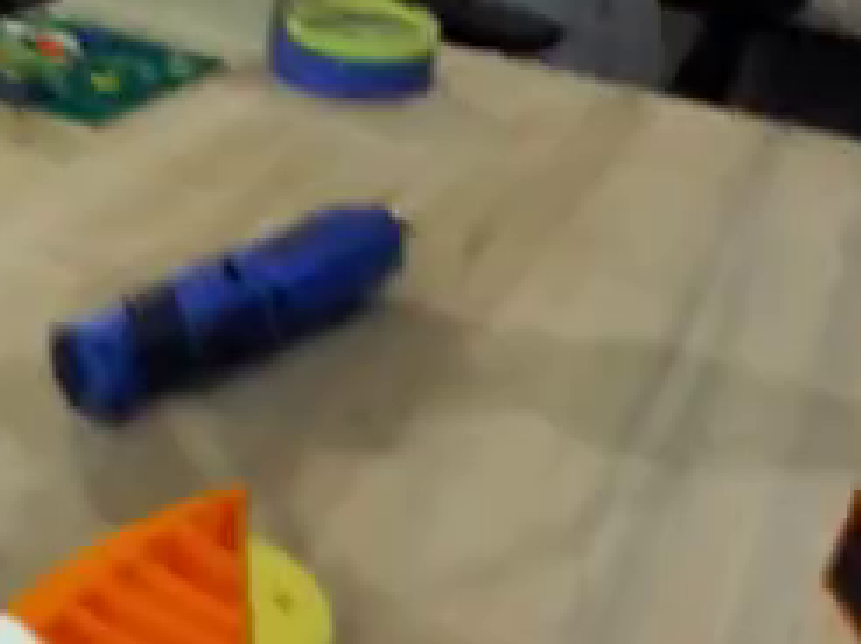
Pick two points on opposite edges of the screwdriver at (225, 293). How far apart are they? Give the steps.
True span ~ 5.0 cm
Edge pixels: (210, 256), (255, 362)
Apparent span = sqrt((255 - 210)**2 + (362 - 256)**2) = 115 px
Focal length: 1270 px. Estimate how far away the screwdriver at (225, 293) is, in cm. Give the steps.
Distance = focal length * true span / apparent span = 1270 * 5.0 / 115 = 55.2 cm
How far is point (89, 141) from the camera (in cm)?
77.3
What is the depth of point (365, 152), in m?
0.794
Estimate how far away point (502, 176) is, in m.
0.780
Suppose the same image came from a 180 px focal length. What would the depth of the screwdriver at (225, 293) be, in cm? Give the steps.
Distance = focal length * true span / apparent span = 180 * 5.0 / 115 = 7.8 cm
